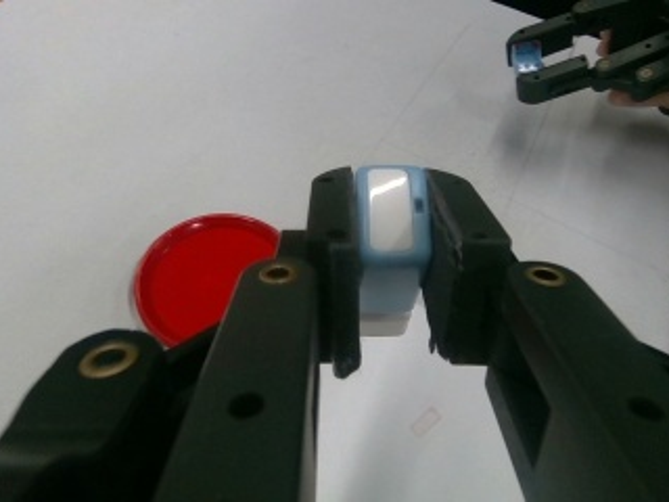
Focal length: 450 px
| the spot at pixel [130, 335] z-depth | 6.7 cm |
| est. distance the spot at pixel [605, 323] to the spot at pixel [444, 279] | 3.2 cm |
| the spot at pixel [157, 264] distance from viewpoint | 21.3 cm |
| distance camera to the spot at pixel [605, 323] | 6.5 cm |
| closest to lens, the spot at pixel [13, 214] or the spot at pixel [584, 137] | The spot at pixel [13, 214] |
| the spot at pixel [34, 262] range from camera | 22.2 cm |
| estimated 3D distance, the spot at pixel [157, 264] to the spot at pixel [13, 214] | 8.8 cm |
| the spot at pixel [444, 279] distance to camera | 9.2 cm |
